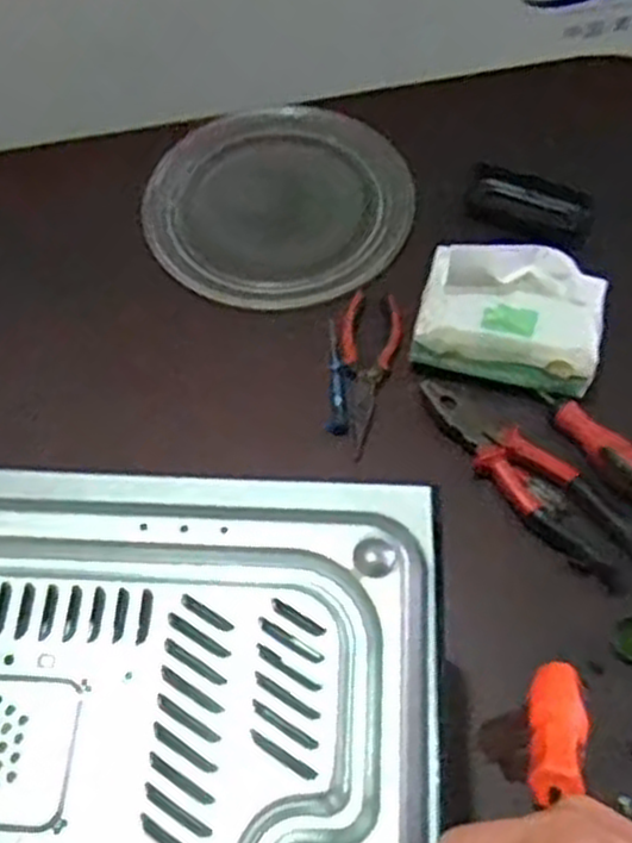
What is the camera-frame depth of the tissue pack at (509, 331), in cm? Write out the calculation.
Edge pixels: (422, 293), (603, 333)
True size parallel to the image plane ~ 14.6 cm
Size in the image = sqrt((603 - 422)**2 + (333 - 293)**2) = 185 px
Focal length ~ 920 px
Depth = focal length * true size / size in the image = 920 * 14.6 / 185 = 72.6 cm
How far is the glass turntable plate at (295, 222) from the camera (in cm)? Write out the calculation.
Edge pixels: (140, 208), (415, 208)
True size parallel to the image plane ~ 25.3 cm
Size in the image = 415 - 140 = 275 px
Depth = focal length * true size / size in the image = 920 * 25.3 / 275 = 84.6 cm
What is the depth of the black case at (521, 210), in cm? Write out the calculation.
Edge pixels: (470, 185), (590, 226)
True size parallel to the image plane ~ 11.4 cm
Size in the image = sqrt((590 - 470)**2 + (226 - 185)**2) = 127 px
Depth = focal length * true size / size in the image = 920 * 11.4 / 127 = 82.6 cm
